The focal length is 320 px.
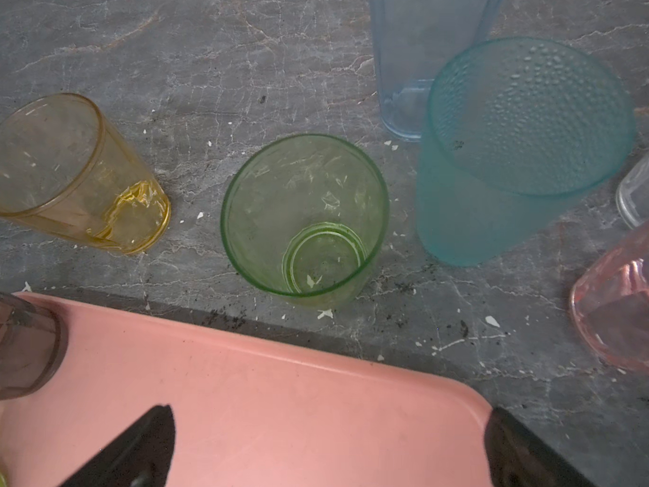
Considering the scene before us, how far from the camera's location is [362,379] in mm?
206

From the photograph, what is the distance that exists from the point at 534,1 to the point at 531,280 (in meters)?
0.268

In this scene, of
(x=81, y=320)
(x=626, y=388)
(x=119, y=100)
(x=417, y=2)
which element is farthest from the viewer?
(x=119, y=100)

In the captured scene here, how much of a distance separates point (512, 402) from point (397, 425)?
71 mm

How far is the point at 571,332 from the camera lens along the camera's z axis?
0.663 feet

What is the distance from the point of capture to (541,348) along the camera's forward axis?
20.1 centimetres

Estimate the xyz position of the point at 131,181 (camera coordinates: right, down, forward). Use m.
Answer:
(-0.131, -0.040, 0.217)

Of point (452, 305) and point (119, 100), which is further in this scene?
point (119, 100)

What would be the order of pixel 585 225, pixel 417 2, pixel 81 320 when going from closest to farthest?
pixel 417 2 < pixel 585 225 < pixel 81 320

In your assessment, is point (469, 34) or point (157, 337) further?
point (157, 337)

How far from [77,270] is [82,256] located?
0.012 metres

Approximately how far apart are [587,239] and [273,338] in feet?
0.757

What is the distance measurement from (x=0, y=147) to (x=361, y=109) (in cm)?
25.9

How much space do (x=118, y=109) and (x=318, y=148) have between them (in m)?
0.271

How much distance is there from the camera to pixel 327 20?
1.090 feet

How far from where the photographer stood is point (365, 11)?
330 mm

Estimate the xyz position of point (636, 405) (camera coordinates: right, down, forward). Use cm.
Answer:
(18.3, 8.8, 18.4)

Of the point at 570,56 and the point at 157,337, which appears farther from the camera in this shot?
the point at 157,337

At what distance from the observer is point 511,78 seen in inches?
6.12

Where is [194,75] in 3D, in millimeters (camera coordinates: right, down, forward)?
(-135, -163, 329)

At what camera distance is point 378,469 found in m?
0.188

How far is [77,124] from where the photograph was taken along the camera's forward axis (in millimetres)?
215

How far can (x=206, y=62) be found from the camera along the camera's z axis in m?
0.334
